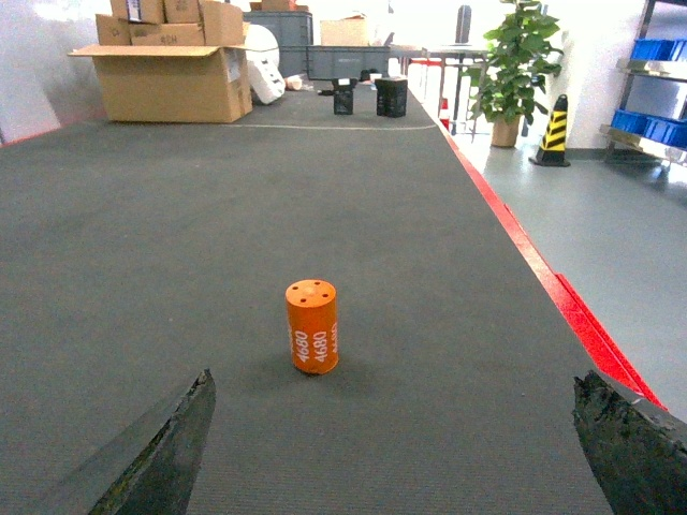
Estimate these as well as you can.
Width-wise, the orange cap @ x=311, y=297 comes in at four centimetres.
Measured end to end, the orange cap @ x=311, y=297 is approximately nine centimetres.
The red strip @ x=609, y=358 has a depth from the camera of forty-two centimetres.
The camera sees the orange cap @ x=311, y=297 at a depth of thirty-seven centimetres.
